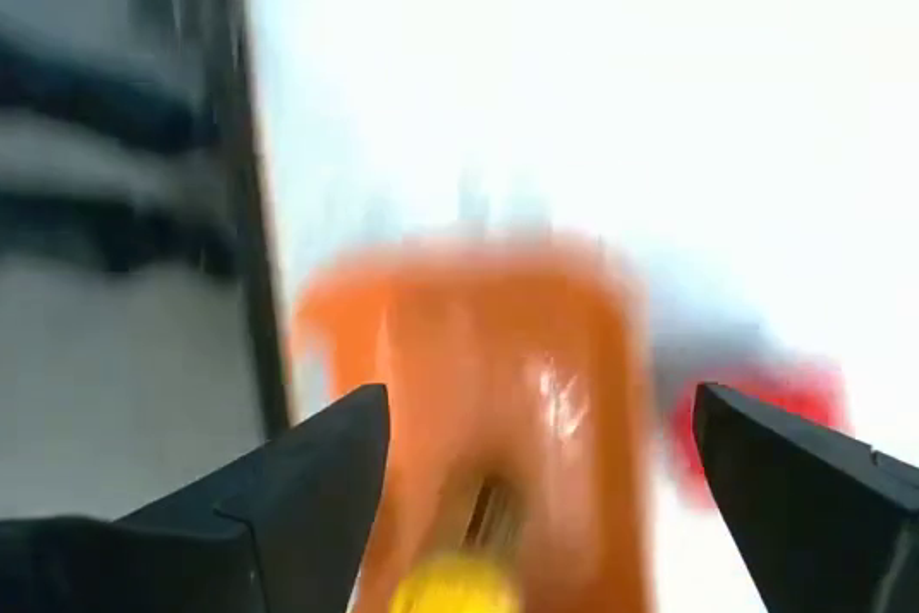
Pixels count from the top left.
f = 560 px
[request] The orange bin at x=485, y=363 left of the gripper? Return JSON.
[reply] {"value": true}
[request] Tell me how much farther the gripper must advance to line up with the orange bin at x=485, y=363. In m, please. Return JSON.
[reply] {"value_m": 0.184}
